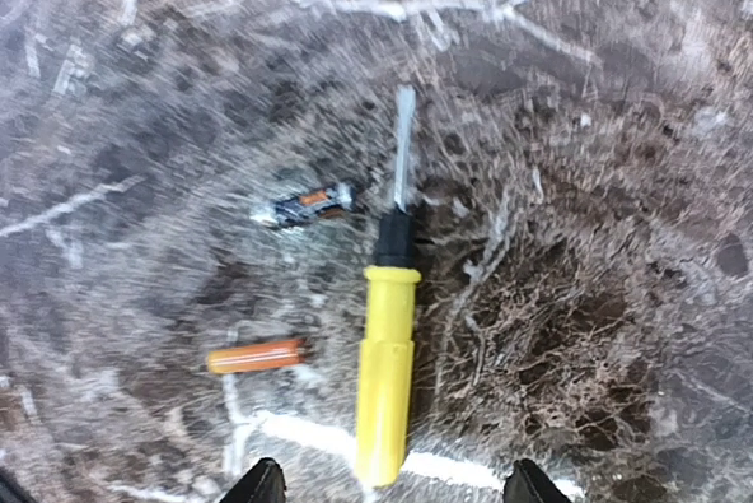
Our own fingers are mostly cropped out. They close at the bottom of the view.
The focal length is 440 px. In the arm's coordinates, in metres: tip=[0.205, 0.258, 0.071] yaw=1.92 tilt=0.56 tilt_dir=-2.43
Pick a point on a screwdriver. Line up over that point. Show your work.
Screwdriver: at (386, 355)
Spot straight below the gripper: (434, 411)
Offset right in the image ≈ -0.014 m
Offset up in the image ≈ 0.023 m
Image right, in the arm's axes = (cos(yaw), sin(yaw)) = (cos(1.92), sin(1.92)) = (-0.342, 0.940)
Image up, in the arm's axes = (-sin(yaw), cos(yaw)) = (-0.940, -0.342)
Move = offset right × image right + offset up × image up = -0.014 × (-0.342, 0.940) + 0.023 × (-0.940, -0.342) = (-0.017, -0.021) m
Goal = tip + move = (0.205, 0.258) + (-0.017, -0.021) = (0.188, 0.237) m
Distance to move = √((-0.017)² + (-0.021)²) = 0.027 m
Lined up before moving (within 0.02 m)? 0.027 ≥ 0.02, so no
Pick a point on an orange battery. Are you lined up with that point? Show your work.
Orange battery: at (281, 354)
Spot straight below the gripper: (434, 411)
Offset right in the image ≈ -0.058 m
Offset up in the image ≈ 0.020 m
Image right, in the arm's axes = (cos(yaw), sin(yaw)) = (cos(1.92), sin(1.92)) = (-0.342, 0.940)
Image up, in the arm's axes = (-sin(yaw), cos(yaw)) = (-0.940, -0.342)
Move = offset right × image right + offset up × image up = -0.058 × (-0.342, 0.940) + 0.020 × (-0.940, -0.342) = (0.001, -0.061) m
Goal = tip + move = (0.205, 0.258) + (0.001, -0.061) = (0.206, 0.197) m
Distance to move = √(0.001² + (-0.061)²) = 0.061 m
Lined up (within 0.02 m)? 0.061 ≥ 0.02, so no
